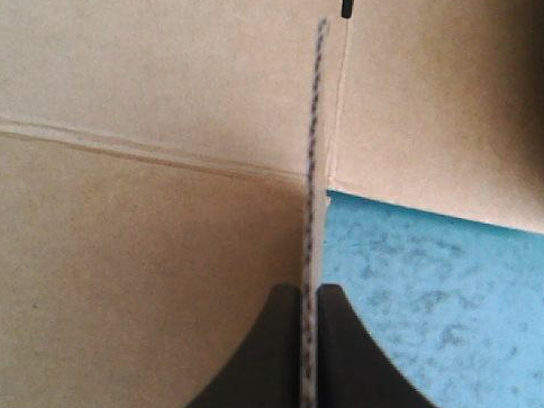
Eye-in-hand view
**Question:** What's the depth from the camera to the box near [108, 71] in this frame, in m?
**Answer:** I'd estimate 0.199m.

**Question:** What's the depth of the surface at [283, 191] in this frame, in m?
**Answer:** I'd estimate 0.204m.

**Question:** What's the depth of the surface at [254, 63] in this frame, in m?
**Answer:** I'd estimate 0.208m.

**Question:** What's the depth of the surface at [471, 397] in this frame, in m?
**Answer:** I'd estimate 0.216m.

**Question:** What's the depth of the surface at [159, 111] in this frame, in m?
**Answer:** I'd estimate 0.200m.

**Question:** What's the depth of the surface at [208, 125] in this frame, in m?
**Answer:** I'd estimate 0.202m.

